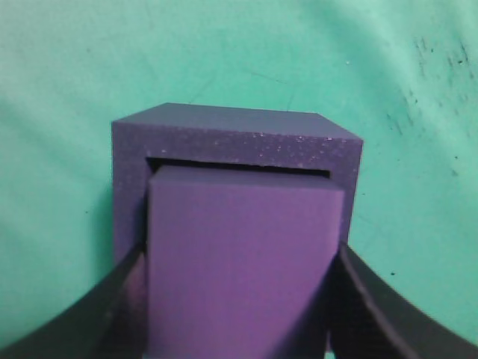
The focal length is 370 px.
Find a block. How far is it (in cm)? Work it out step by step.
Position in the image: (243, 242)
Opposite edges: (148, 260), (327, 269)
Apparent span = √((327 − 148)² + (269 − 260)²) = 179 px
Actual span ≈ 5.2 cm
Distance = focal length × actual span / apparent span = 370 × 5.2 / 179 = 10.7 cm
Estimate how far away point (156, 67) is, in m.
0.190
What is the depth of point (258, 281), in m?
0.107
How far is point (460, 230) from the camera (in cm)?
20.5
